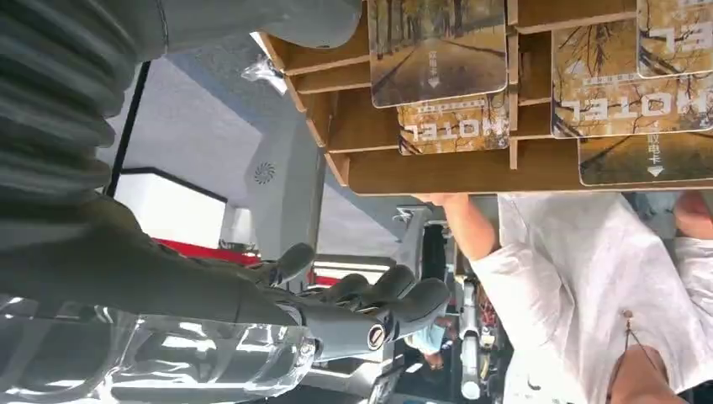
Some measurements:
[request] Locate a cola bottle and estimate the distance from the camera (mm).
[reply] no cola bottle visible
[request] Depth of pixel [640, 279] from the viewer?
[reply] approximately 767mm
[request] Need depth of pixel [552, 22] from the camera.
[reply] approximately 133mm
